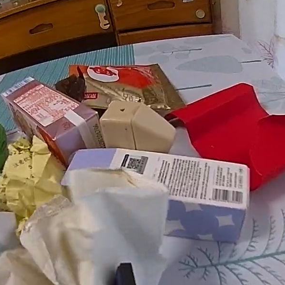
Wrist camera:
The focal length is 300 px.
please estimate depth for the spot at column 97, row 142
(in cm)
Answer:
21.0 cm
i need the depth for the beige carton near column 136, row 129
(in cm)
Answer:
18.3 cm
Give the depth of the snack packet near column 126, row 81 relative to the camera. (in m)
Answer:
0.289 m
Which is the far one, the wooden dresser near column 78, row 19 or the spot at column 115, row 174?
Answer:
The wooden dresser near column 78, row 19
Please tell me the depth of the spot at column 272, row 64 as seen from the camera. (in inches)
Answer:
22.2 in
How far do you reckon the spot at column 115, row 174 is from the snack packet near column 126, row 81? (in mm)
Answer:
174 mm
